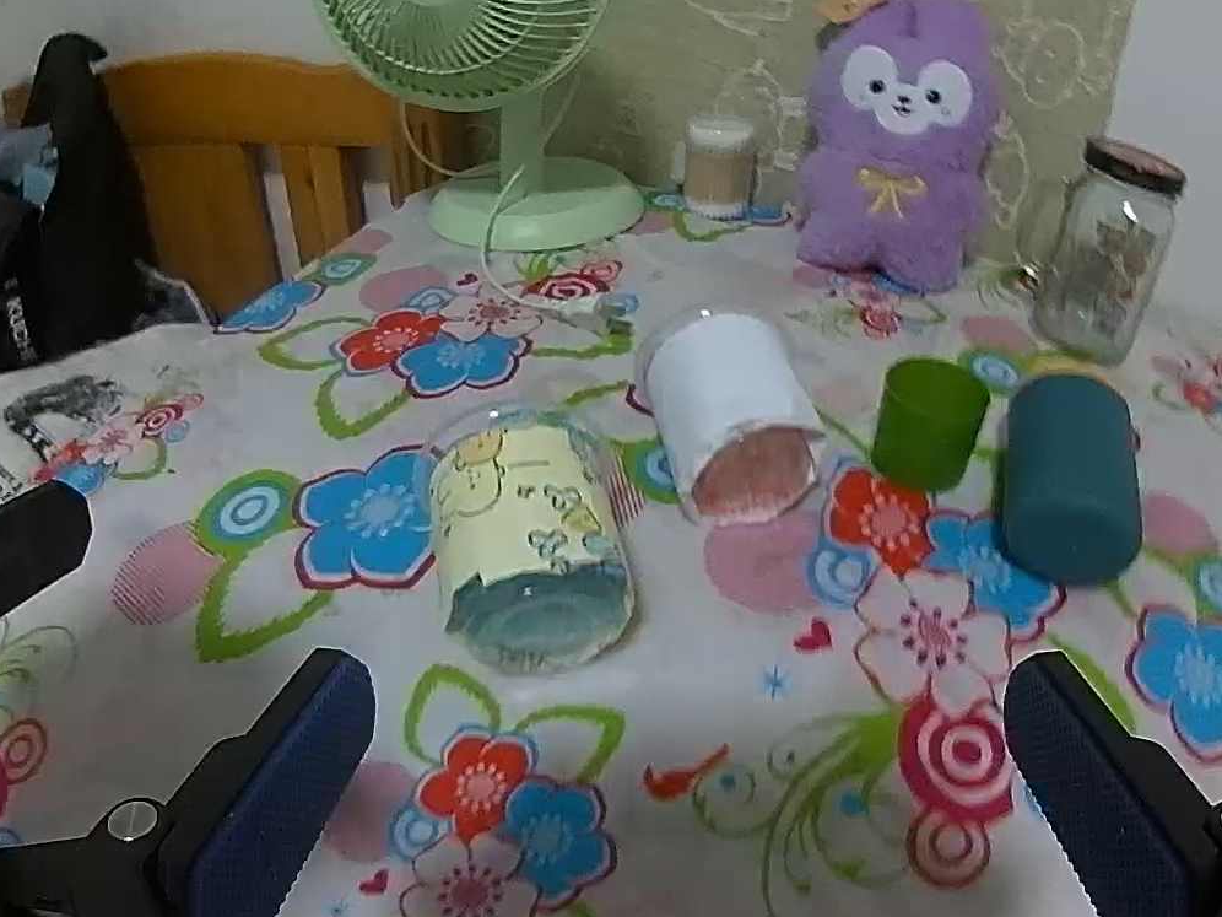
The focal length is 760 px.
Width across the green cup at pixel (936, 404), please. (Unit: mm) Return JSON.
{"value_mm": 47}
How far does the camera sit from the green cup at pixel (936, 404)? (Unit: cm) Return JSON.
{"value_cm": 34.7}
